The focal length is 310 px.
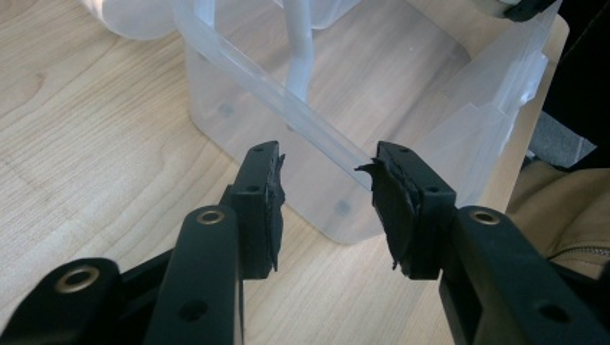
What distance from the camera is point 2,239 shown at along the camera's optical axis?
17.6 cm

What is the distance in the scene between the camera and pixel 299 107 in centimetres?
14.3

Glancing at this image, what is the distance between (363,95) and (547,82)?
0.286 meters

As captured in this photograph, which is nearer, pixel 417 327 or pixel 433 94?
pixel 417 327

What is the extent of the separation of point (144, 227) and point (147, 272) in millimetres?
147

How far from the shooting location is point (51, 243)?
181 mm

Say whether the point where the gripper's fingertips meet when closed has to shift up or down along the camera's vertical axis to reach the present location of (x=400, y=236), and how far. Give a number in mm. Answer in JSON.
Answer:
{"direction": "down", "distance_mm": 23}

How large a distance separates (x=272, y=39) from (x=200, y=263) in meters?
0.271

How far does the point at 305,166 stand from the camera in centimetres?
18.2

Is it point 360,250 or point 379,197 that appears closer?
point 379,197

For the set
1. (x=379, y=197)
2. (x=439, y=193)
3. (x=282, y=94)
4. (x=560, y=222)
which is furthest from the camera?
(x=560, y=222)

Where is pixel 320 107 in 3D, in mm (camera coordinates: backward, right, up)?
(-278, 13, 58)

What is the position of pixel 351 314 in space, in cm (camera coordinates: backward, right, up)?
(-21.6, 3.2, -9.8)

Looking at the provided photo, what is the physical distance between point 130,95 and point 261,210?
0.663 feet

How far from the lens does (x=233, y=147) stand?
8.69 inches

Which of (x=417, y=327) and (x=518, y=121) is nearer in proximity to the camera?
(x=417, y=327)

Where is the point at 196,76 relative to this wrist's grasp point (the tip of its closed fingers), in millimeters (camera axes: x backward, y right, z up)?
(-80, -70, 53)

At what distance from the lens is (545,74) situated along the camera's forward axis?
41.1 cm

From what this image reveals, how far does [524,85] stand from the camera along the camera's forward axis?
20.6 cm

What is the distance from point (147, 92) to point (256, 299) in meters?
0.171

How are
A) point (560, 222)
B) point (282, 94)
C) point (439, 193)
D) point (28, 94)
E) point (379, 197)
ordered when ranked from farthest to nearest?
point (560, 222) > point (28, 94) > point (282, 94) > point (379, 197) > point (439, 193)

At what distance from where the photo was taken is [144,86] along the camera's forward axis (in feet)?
0.774

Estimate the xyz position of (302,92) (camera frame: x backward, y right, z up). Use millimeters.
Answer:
(-148, -1, 38)

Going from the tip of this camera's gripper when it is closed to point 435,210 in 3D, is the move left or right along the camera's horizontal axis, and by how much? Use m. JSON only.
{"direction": "right", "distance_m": 0.028}

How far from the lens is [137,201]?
20.4 cm

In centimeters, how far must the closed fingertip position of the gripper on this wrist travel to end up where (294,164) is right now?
8.1

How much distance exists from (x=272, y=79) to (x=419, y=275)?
0.101 metres
